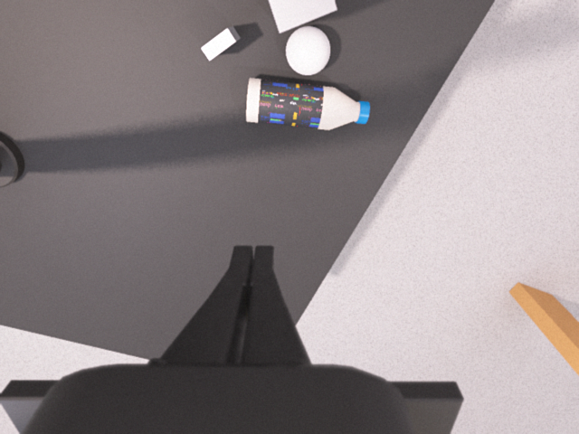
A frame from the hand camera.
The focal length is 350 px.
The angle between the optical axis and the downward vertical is 30°.
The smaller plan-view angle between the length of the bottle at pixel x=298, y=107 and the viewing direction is 80°.
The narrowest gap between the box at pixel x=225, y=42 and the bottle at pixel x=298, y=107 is 4.5 cm.
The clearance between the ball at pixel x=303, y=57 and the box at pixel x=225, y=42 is 6.1 cm.
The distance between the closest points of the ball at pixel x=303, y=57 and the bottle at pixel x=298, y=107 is 1.2 cm.
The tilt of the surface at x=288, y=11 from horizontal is 0°.
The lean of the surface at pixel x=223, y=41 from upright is 90°.
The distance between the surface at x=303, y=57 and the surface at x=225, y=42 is 9.4 cm.
